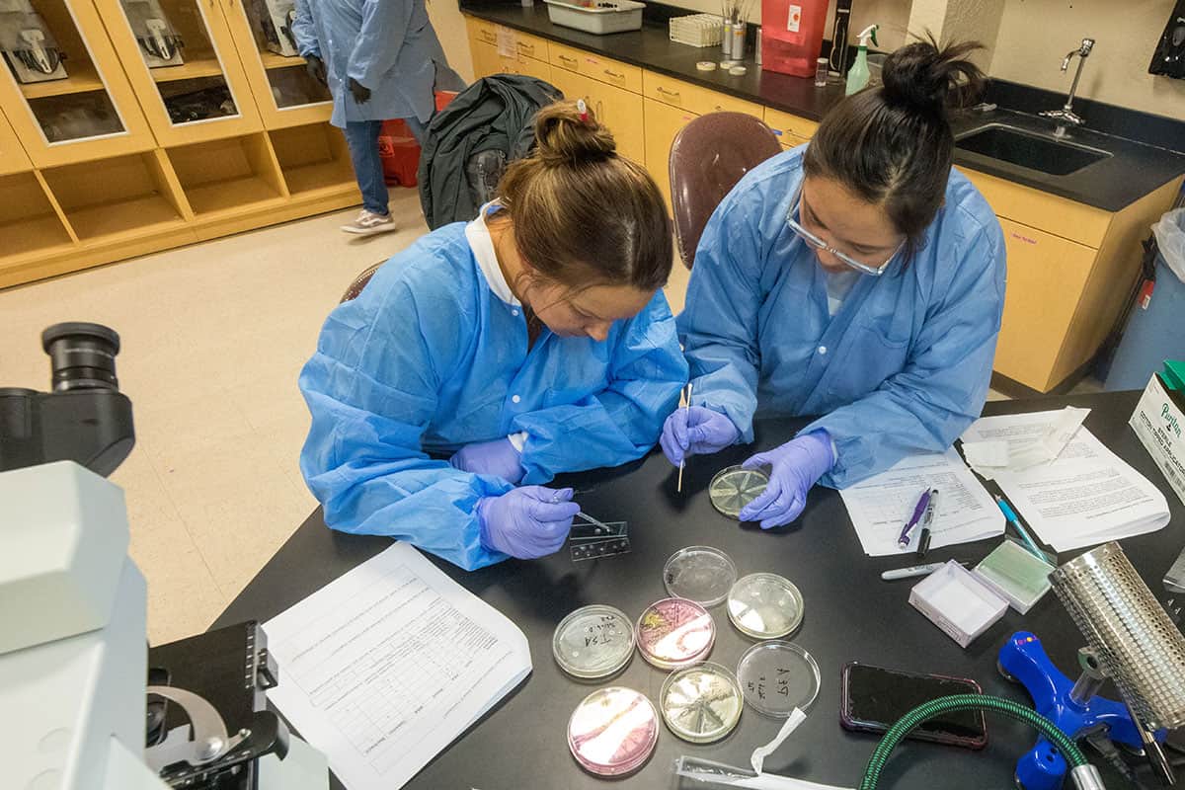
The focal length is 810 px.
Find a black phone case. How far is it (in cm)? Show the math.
Pixel: (916, 734)
Edges: (840, 695), (986, 729)
Apparent size = sqrt((986 - 840)**2 + (729 - 695)**2) = 150 px
True size ~ 14.8 cm
Depth = focal length * true size / apparent size = 810 * 14.8 / 150 = 79.9 cm
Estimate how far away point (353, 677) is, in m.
0.86
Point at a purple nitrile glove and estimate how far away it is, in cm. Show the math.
Pixel: (526, 520)
Edges: (481, 528), (580, 511)
Apparent size = sqrt((580 - 481)**2 + (528 - 511)**2) = 100 px
True size ~ 11.7 cm
Depth = focal length * true size / apparent size = 810 * 11.7 / 100 = 94.8 cm
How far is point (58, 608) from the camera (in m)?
0.49
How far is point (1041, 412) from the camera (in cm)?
117.3
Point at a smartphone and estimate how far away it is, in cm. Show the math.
Pixel: (902, 698)
Edges: (842, 688), (984, 723)
Apparent size = sqrt((984 - 842)**2 + (723 - 688)**2) = 146 px
True size ~ 14.7 cm
Depth = focal length * true size / apparent size = 810 * 14.7 / 146 = 81.6 cm
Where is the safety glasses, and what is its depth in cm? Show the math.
Pixel: (830, 249)
Edges: (786, 217), (884, 271)
Apparent size = sqrt((884 - 786)**2 + (271 - 217)**2) = 112 px
True size ~ 15.7 cm
Depth = focal length * true size / apparent size = 810 * 15.7 / 112 = 113.5 cm
